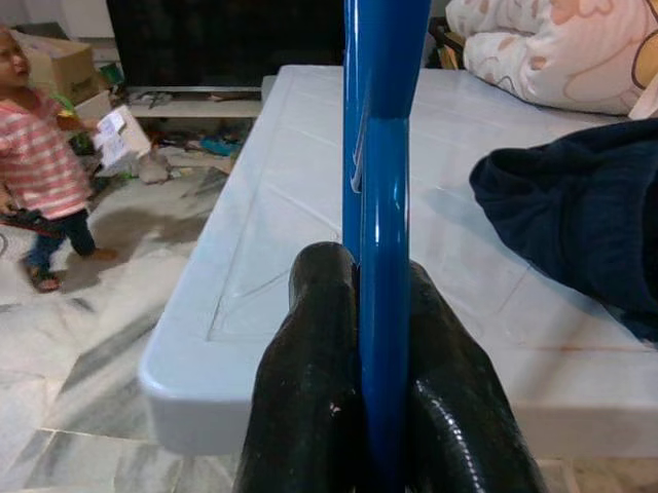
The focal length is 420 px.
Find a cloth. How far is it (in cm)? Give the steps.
Location: (42, 174)
Edge pixels: (17, 109), (58, 217)
Size in the image = √((58 − 17)² + (217 − 109)²) = 116 px
True size ≈ 29.2 cm
Depth = focal length × true size / size in the image = 420 × 29.2 / 116 = 105.7 cm
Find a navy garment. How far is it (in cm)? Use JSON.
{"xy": [570, 202], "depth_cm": 24.1}
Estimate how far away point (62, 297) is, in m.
1.232
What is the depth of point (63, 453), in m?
0.867
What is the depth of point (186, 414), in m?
0.174
